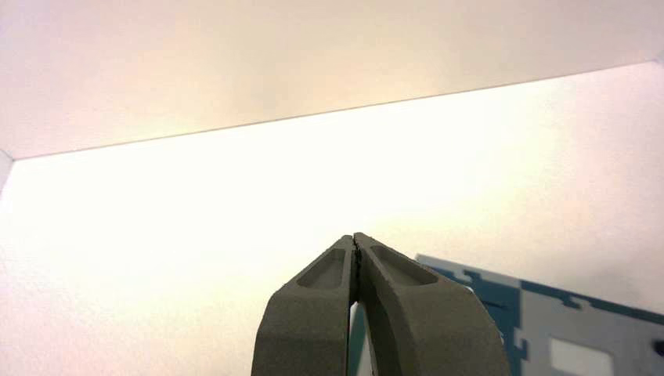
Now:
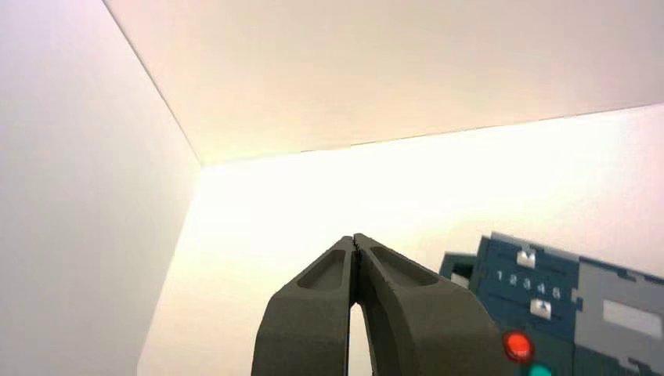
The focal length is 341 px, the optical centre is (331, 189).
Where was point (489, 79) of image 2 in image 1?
[407, 44]
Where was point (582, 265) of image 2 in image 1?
[523, 292]
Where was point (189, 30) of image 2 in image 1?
out of view
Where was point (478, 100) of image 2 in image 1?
[393, 70]
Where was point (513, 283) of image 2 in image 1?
hidden
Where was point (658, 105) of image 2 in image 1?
[570, 79]
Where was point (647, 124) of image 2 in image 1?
[563, 101]
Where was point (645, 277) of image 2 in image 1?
[590, 303]
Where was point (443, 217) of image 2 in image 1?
[356, 222]
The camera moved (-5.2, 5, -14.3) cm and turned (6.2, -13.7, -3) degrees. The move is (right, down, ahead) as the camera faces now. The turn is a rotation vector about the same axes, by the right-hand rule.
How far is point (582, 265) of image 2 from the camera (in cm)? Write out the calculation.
Same point in image 1: (523, 292)
Lens distortion: small
Corrected for the turn = (523, 292) rotated by (-6.2, 13.7, 3) degrees = (655, 374)
Parallax in y = 374 − 265 = 109 px
Pixels from centre = 374 − 189 = 185 px
Depth = (focal length × move down − pixels from centre × move ahead) / parallax = (341 × 5 − 185 × (-14.3)) / 109 = (1705 − (-2645.5)) / 109 = 4350.5 / 109 = 39.9 cm
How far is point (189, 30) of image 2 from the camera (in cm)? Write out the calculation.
Same point in image 1: out of view, so can't triangulate
Depth by eye ≈ 52.9 cm
